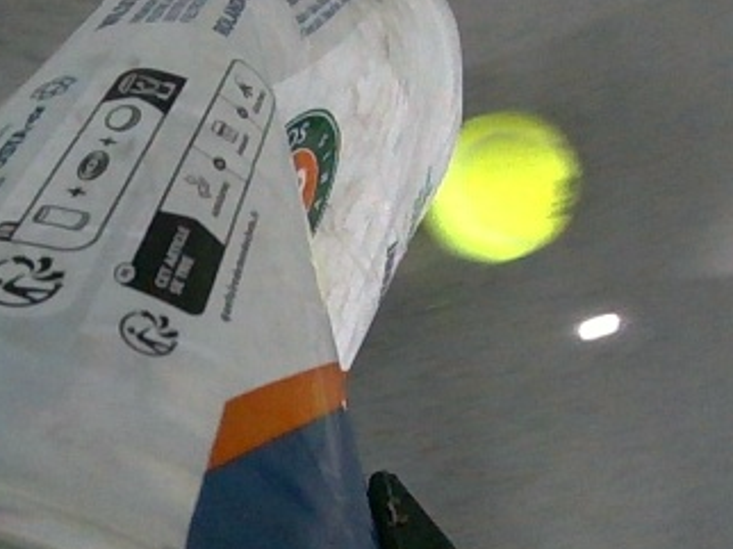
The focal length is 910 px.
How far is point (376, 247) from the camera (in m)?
0.17
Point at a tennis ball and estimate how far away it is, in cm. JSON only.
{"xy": [513, 181], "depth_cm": 38.4}
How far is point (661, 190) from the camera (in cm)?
56.2
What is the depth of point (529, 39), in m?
0.49
